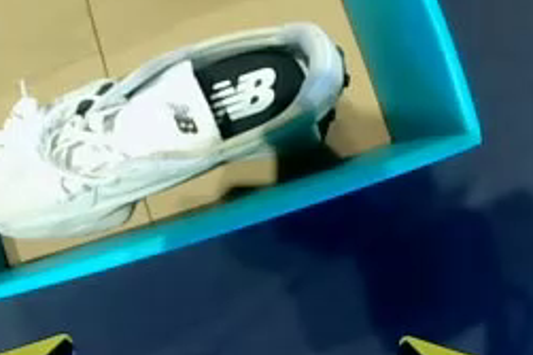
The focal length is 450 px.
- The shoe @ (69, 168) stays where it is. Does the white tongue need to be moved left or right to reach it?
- left
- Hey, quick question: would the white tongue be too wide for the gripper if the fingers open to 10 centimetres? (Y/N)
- N
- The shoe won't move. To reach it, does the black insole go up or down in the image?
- down
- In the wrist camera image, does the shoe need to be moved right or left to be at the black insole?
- right
